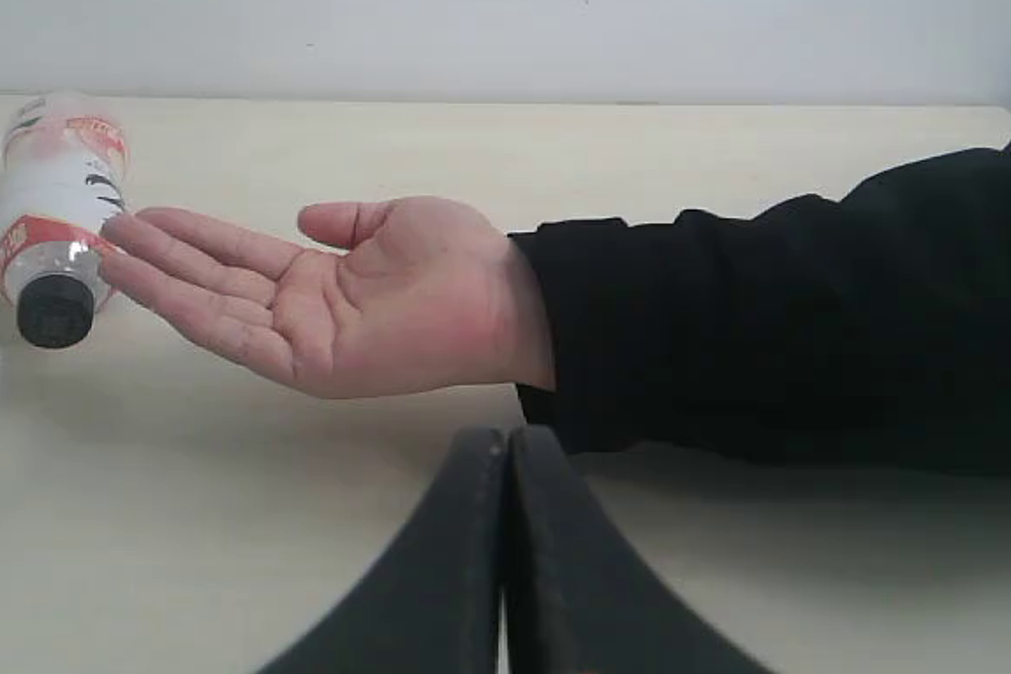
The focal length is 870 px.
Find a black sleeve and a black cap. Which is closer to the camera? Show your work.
Black sleeve: at (881, 326), depth: about 28.2 cm
Black cap: at (55, 301), depth: about 38.2 cm
Compare the depths: 28.2 < 38.2
Closer to the camera: black sleeve
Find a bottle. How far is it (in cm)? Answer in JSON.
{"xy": [55, 194], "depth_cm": 41.9}
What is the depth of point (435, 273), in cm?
30.4
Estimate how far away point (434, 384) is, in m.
0.31
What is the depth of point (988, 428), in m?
0.29
